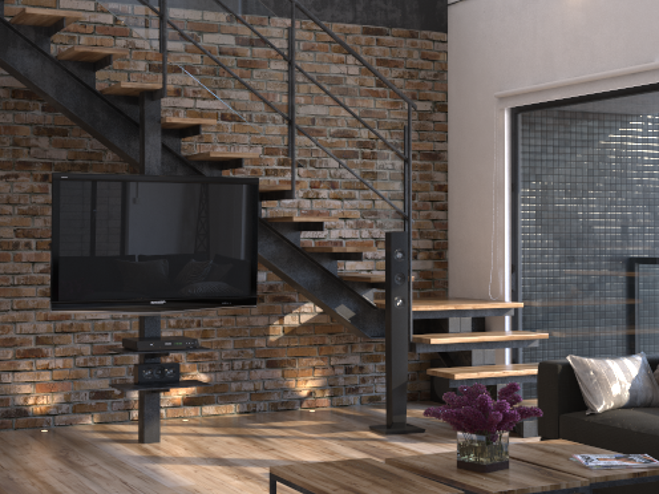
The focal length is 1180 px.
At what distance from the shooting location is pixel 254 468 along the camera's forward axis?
236 inches

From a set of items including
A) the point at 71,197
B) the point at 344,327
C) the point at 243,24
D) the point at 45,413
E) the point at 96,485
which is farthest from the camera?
the point at 344,327

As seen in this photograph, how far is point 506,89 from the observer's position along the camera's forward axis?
791 centimetres

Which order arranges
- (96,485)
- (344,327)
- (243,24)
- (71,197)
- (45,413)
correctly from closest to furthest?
(96,485)
(71,197)
(243,24)
(45,413)
(344,327)

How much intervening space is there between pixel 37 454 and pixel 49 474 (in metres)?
0.57

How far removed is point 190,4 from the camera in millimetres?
6625

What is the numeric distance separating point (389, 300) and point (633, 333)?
143 cm

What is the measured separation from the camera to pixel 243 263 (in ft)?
22.3

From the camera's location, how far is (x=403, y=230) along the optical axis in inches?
286

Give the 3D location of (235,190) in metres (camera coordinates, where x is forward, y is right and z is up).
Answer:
(6.76, -0.54, 0.33)

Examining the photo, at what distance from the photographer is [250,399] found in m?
7.86

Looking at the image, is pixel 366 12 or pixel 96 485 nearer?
pixel 96 485

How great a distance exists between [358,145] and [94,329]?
201 centimetres

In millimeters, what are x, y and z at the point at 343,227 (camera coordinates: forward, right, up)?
(8170, 96, 135)

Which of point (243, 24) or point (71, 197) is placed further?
point (243, 24)

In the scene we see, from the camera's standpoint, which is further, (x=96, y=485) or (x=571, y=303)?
(x=571, y=303)

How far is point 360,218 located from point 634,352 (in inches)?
86.4

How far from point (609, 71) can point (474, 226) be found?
5.63 ft

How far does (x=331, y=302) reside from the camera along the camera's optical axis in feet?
25.0

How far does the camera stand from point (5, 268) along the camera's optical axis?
712 centimetres

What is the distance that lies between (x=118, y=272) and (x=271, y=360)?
1.76 metres

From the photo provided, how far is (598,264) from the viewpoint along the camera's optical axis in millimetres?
7195

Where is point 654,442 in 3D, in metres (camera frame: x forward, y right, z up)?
(4.92, 1.34, -0.81)
